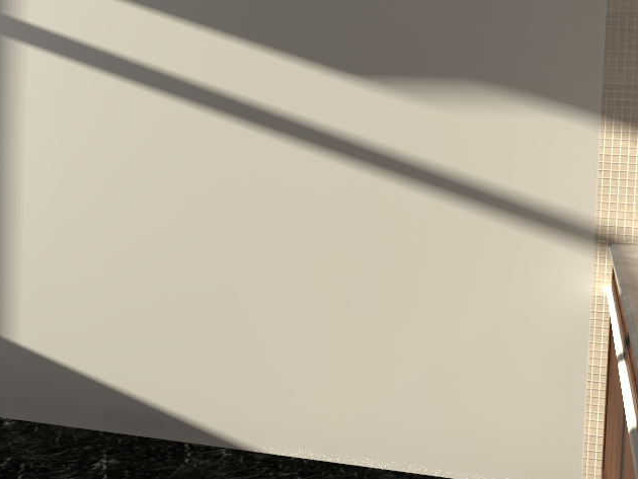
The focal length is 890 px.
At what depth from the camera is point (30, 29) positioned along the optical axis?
4394 mm

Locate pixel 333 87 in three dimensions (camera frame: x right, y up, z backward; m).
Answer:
(0.07, 0.69, -4.00)

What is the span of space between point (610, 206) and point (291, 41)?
158 cm

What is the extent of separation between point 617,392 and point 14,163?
9.98 feet

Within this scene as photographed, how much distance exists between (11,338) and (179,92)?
5.02ft

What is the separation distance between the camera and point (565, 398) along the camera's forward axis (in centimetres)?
387

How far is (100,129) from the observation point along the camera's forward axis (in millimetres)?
4346

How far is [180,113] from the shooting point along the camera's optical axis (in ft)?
13.8

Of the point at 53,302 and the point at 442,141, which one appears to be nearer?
the point at 442,141

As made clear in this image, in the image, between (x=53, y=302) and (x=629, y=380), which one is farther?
(x=53, y=302)

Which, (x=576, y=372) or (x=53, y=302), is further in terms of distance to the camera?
(x=53, y=302)

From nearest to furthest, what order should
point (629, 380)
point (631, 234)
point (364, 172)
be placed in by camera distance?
point (629, 380), point (631, 234), point (364, 172)

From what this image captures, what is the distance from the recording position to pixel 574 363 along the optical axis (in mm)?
3839

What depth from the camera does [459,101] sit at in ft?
12.6

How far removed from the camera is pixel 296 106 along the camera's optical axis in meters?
4.06

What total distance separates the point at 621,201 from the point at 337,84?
4.37 feet

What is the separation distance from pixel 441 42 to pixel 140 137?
1.51m

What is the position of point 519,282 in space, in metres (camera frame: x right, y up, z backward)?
(0.87, -0.18, -3.86)

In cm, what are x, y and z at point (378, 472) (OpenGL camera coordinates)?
(27, -104, -410)

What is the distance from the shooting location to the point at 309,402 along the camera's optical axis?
13.8 feet

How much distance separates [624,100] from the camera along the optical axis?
3.64m

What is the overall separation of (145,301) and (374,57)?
1609 millimetres

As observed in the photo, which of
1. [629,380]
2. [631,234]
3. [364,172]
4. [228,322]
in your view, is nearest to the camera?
[629,380]
